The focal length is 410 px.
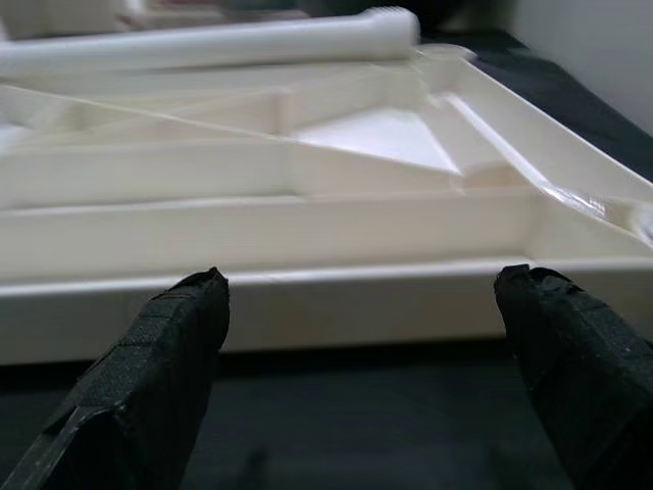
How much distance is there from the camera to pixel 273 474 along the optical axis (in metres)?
0.116

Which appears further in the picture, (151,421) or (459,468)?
(459,468)

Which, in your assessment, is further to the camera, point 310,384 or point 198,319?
point 310,384

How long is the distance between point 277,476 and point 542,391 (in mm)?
76

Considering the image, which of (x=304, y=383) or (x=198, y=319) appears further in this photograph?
(x=304, y=383)

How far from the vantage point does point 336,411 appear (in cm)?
13.2

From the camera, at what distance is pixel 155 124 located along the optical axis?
26.7cm

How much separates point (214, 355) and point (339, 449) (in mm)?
55

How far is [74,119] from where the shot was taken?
0.291 m

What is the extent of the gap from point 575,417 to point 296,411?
83 millimetres

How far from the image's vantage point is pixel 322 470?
117mm

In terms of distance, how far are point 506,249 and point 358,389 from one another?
8.5cm

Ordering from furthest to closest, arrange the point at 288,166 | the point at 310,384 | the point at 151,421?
the point at 288,166 > the point at 310,384 > the point at 151,421

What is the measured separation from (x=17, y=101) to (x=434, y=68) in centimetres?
34.4

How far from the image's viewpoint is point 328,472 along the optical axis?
0.117m

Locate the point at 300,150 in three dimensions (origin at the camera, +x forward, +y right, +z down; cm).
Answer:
(21.8, -1.6, -4.7)

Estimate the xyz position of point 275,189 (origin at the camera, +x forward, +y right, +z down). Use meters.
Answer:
(0.230, -0.030, -0.028)

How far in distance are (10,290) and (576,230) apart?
18.9 cm

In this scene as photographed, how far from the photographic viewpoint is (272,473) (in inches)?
4.59

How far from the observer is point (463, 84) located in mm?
347

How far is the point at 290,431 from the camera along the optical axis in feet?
0.413

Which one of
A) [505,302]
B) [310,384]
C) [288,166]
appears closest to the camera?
[505,302]

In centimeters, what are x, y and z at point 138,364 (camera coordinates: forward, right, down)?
(6.4, -3.0, 1.9)
